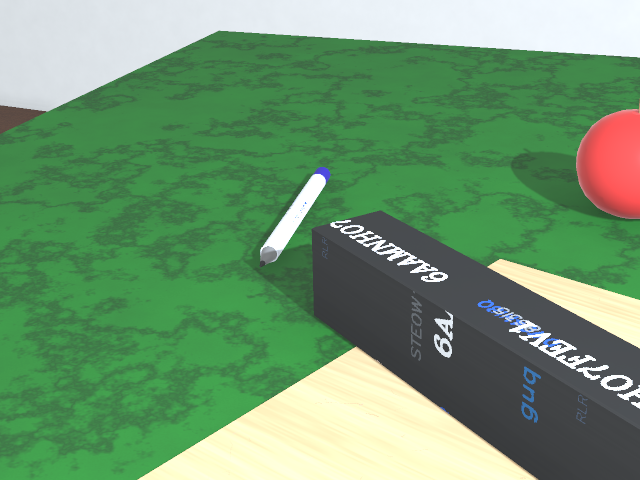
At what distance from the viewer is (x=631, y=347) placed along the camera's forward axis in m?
0.386

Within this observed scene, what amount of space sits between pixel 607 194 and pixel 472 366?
231mm

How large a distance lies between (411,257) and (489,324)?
6.8 centimetres

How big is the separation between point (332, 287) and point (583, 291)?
13.5cm

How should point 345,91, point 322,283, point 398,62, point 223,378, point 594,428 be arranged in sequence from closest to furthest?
point 594,428, point 223,378, point 322,283, point 345,91, point 398,62

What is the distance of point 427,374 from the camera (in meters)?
0.440

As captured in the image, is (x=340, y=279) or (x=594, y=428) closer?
(x=594, y=428)

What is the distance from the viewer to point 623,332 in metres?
0.495

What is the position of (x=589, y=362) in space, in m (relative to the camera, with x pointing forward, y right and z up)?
(0.377, 0.096, -0.044)

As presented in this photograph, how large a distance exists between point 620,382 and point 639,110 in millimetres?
284

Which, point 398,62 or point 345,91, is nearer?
point 345,91

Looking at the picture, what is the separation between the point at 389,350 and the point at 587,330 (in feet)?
0.314

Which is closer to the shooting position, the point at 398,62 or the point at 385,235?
the point at 385,235

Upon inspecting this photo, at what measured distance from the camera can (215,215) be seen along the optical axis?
2.109 feet

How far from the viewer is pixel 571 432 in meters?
0.368

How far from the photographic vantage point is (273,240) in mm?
579

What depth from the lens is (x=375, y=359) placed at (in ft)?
1.554

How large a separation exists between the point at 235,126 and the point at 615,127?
31.5cm

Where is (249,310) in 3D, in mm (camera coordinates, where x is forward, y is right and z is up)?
(525, -35, -35)

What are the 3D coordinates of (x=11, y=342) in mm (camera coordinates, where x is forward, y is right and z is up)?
(500, -146, -49)

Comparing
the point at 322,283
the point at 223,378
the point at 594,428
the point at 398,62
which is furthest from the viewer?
the point at 398,62

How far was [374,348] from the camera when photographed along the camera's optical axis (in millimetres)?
472

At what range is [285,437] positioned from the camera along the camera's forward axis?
0.421m
